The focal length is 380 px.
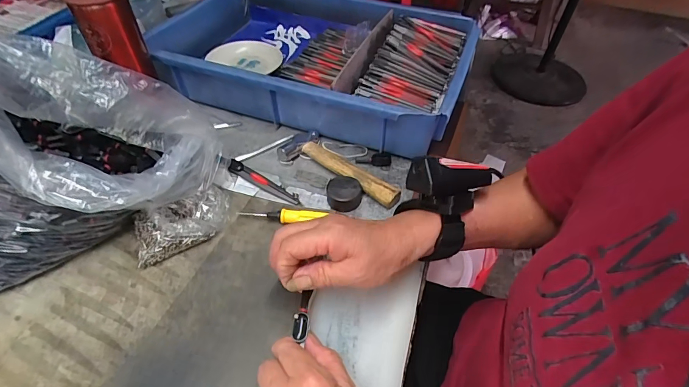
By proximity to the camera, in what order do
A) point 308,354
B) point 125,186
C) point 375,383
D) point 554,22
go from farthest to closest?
point 554,22
point 125,186
point 375,383
point 308,354

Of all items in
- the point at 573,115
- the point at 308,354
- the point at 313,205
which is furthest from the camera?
the point at 573,115

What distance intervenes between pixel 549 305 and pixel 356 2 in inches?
22.48

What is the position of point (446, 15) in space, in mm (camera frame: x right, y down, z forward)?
(161, -281, 607)

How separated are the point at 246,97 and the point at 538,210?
1.220 ft

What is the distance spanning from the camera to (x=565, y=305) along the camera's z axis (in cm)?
22.8

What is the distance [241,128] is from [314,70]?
0.479 feet

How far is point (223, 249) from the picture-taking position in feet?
1.28

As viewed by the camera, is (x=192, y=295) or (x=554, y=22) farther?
(x=554, y=22)

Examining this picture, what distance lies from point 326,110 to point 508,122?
4.601 ft

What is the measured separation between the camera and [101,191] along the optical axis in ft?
1.05

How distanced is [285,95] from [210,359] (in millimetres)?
301

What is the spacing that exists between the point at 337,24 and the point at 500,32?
178.8 centimetres

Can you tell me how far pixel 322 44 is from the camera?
62.3 centimetres

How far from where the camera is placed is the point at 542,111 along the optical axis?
170.4 cm

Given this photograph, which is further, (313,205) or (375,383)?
(313,205)

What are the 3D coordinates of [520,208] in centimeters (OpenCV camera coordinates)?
(15.3, 1.3, 33.5)

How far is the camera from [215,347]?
322mm

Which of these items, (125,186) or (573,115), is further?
(573,115)

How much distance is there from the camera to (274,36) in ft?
2.36

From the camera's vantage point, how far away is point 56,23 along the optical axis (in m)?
0.56

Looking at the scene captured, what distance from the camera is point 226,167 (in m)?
0.47

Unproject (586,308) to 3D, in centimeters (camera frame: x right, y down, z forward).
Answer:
(13.5, 6.4, 21.4)
